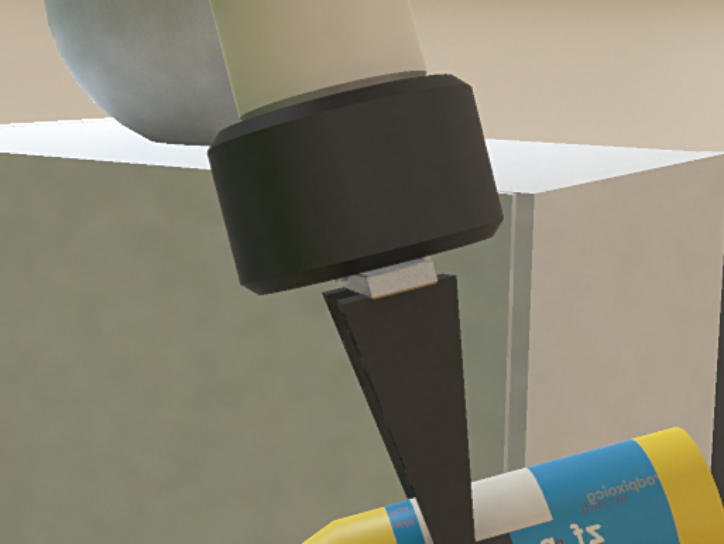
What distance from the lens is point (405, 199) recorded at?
1.180 feet

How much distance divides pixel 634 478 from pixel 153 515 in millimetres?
298

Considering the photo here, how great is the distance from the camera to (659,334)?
25.04 inches

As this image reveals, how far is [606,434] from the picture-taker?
58.9 cm

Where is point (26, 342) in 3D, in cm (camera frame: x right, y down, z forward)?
(-16.2, 3.4, 65.1)

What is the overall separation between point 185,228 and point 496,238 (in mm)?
152

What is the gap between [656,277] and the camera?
24.58 inches

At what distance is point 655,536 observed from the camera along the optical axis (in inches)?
15.02

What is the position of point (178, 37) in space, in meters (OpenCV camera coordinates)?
(-0.087, -0.111, 0.637)

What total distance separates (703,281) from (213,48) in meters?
0.275

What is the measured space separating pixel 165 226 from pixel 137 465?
0.376ft

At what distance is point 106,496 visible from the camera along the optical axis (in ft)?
2.090

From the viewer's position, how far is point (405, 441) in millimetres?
359

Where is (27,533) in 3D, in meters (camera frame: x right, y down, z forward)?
(-0.166, 0.130, 0.670)

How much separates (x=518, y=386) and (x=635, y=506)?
13.4 centimetres

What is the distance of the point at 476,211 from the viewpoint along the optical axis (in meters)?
0.372

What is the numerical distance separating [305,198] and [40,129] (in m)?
0.474

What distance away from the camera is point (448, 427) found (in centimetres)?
36.0
